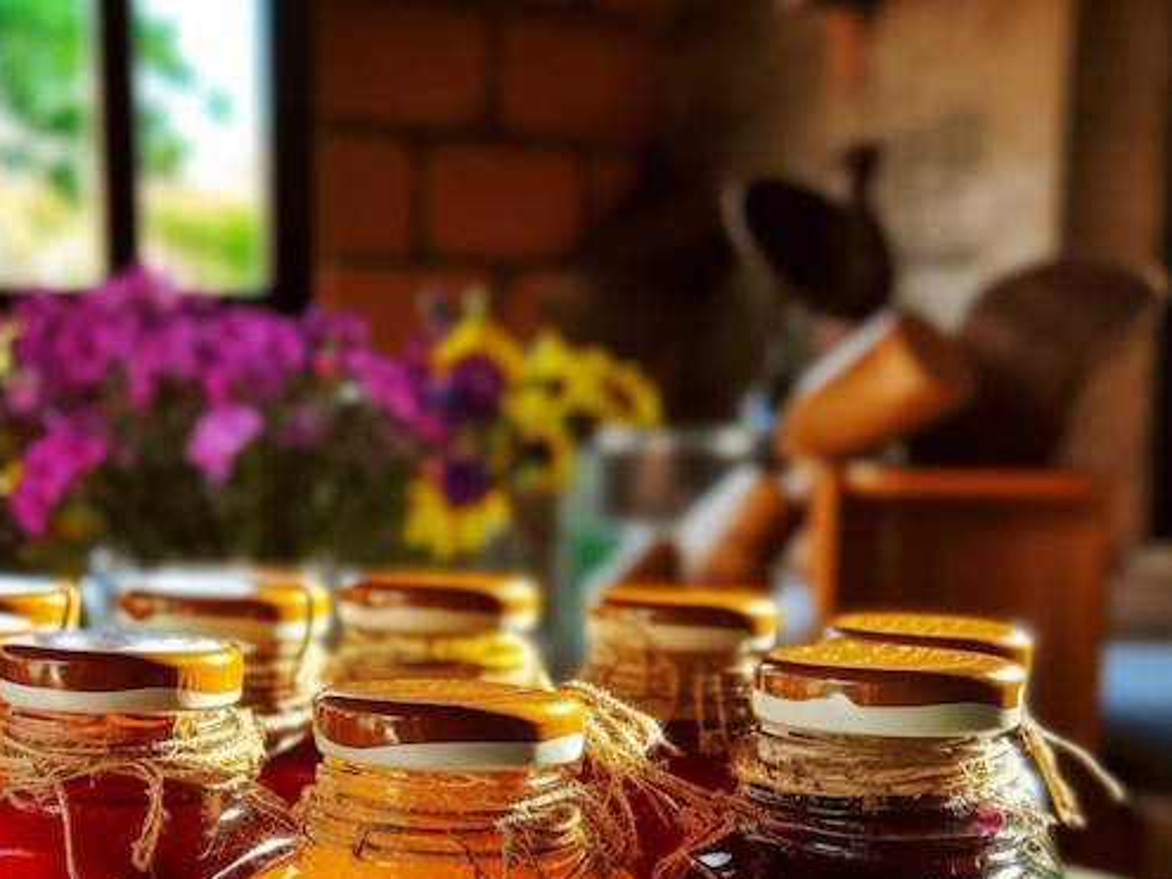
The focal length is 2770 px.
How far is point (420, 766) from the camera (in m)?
0.52
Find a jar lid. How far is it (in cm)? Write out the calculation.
Position in the image: (889, 690)
Edges: (754, 685), (1021, 695)
Apparent size = sqrt((1021 - 754)^2 + (695 - 685)^2) = 267 px
True size: about 5.1 cm
Depth = focal length * true size / apparent size = 2770 * 5.1 / 267 = 52.9 cm
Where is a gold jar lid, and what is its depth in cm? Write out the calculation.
Position in the image: (448, 726)
Edges: (313, 721), (583, 730)
Apparent size = sqrt((583 - 313)^2 + (730 - 721)^2) = 270 px
True size: about 5.0 cm
Depth = focal length * true size / apparent size = 2770 * 5.0 / 270 = 51.3 cm
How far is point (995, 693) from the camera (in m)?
0.53
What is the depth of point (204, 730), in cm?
56.9
